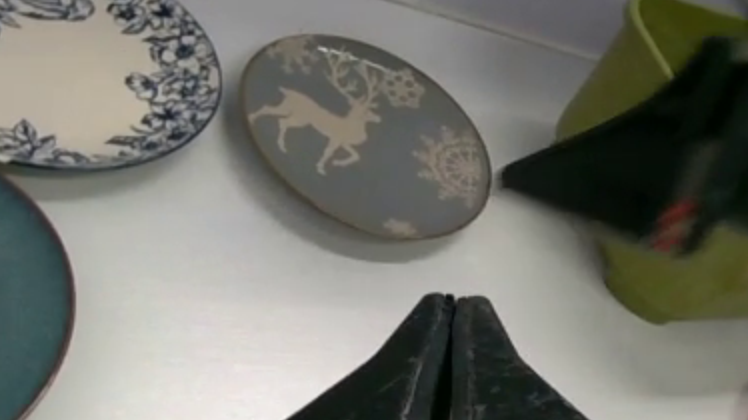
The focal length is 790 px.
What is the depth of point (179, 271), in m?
0.47
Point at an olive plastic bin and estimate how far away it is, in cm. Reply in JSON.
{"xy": [637, 63], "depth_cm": 63.0}
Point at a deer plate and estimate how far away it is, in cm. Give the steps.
Location: (365, 133)
Edge pixels: (249, 60), (478, 213)
Apparent span = sqrt((478 - 249)^2 + (213 - 60)^2) = 275 px
True span ≈ 21.1 cm
Depth = focal length * true span / apparent span = 790 * 21.1 / 275 = 60.6 cm
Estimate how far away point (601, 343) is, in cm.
62.4
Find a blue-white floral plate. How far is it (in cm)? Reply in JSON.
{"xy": [29, 49], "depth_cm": 50.8}
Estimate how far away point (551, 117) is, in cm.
79.5
